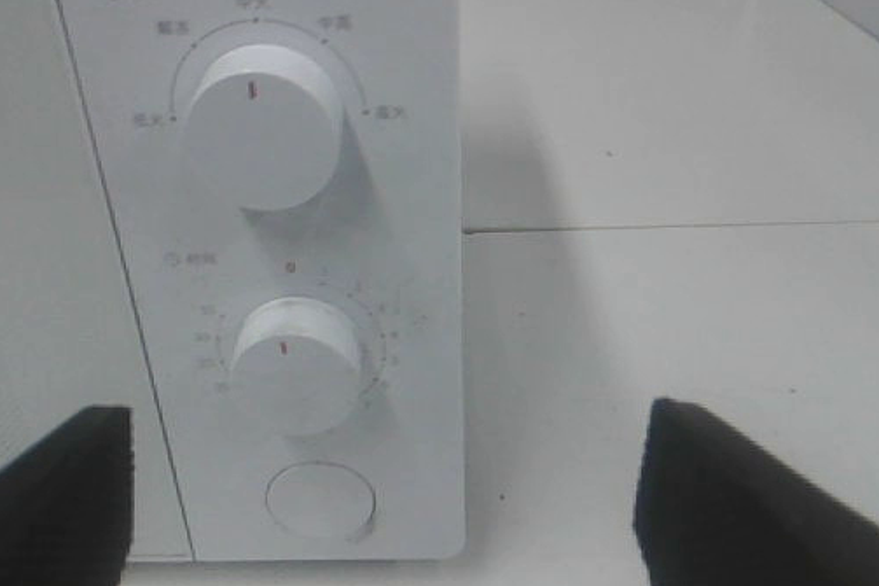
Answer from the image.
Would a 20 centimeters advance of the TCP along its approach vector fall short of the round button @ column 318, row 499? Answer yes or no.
No.
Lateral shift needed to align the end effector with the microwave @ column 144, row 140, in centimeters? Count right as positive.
-5.9
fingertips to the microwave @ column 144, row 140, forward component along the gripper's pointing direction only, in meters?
0.116
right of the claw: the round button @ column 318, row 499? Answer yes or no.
No.
